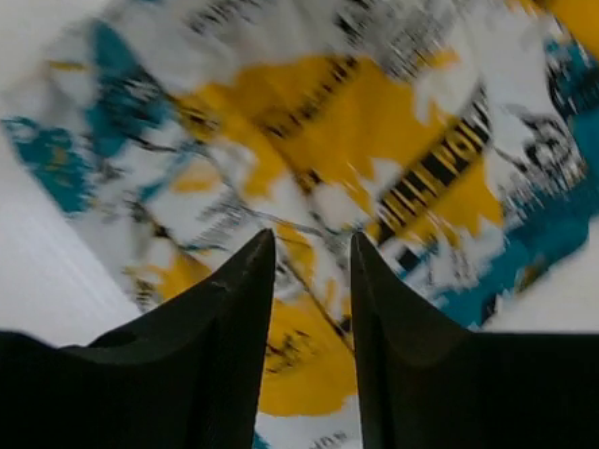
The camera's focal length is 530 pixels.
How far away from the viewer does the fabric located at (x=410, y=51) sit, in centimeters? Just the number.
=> 23.0
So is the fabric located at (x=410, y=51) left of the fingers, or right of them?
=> right
